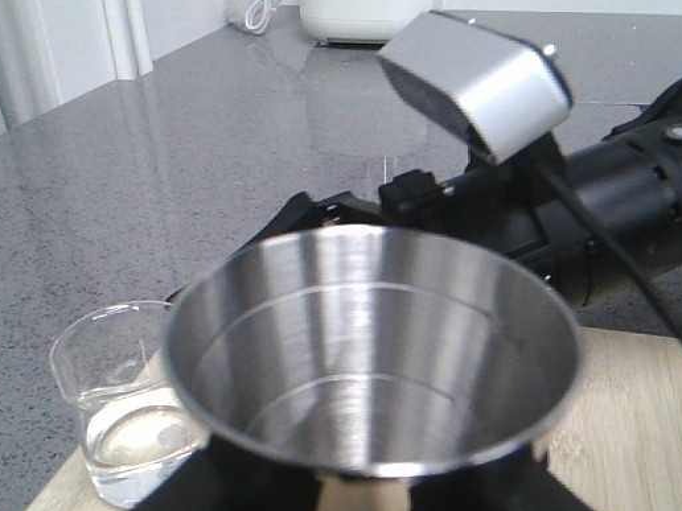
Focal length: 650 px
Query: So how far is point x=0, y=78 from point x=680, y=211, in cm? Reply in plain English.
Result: Measured point to point, point x=0, y=78 and point x=680, y=211 are 66.7 centimeters apart.
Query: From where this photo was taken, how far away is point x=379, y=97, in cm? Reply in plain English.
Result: Point x=379, y=97 appears at a camera distance of 76.0 centimeters.
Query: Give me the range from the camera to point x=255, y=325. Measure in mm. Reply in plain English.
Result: The estimated depth of point x=255, y=325 from the camera is 92 millimeters.
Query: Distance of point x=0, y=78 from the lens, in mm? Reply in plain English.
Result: Point x=0, y=78 sits 679 millimeters from the camera.
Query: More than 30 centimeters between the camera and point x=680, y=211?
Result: No.
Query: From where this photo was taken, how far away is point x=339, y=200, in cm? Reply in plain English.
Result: Looking through the camera, point x=339, y=200 is about 29.0 centimeters away.
